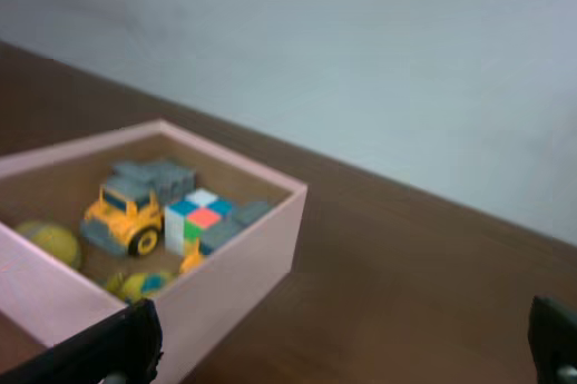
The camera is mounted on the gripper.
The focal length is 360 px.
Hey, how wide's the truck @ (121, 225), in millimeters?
60 mm
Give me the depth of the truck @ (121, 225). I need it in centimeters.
32.5 cm
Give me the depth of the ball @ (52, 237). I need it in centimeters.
28.0 cm
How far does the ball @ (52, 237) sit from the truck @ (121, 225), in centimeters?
5.4 cm
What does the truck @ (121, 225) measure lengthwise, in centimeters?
10.6 cm
